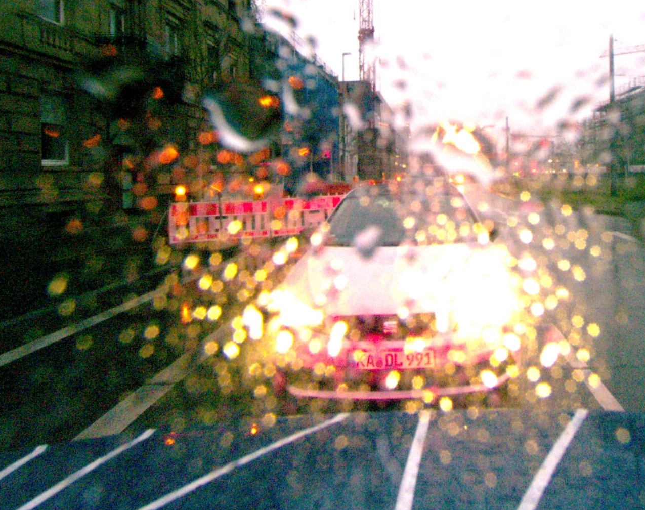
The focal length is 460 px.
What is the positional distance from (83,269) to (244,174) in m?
15.1

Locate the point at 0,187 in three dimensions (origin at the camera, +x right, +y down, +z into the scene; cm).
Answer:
(-666, -164, 1177)

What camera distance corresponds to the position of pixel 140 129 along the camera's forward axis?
1667 cm

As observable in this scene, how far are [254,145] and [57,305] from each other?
18.9 metres

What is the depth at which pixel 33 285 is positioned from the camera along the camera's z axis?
28.4 feet

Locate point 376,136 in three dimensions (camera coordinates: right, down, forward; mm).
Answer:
(4388, -9234, 34829)

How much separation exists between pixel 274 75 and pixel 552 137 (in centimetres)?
2539

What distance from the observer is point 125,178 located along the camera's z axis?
17.0 meters

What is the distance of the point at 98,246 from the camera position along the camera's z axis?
12071mm

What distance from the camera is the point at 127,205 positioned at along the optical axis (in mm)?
17177

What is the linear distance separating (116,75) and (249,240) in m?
6.36

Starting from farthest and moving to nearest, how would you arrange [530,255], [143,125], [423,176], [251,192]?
[251,192] → [423,176] → [143,125] → [530,255]

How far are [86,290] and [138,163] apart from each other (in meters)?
9.96

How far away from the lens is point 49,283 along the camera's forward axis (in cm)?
882

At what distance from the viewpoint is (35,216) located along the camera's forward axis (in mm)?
12608

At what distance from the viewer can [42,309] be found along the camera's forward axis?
24.3ft

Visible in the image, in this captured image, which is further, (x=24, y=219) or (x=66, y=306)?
(x=24, y=219)

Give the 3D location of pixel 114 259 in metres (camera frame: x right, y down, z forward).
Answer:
(-3.98, -0.05, 10.72)

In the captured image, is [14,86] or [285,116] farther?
[285,116]

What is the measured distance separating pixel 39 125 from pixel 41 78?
3.71 feet

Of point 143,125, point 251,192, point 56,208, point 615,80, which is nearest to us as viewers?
point 56,208

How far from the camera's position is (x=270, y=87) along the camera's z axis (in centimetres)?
2769

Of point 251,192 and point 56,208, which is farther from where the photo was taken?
point 251,192
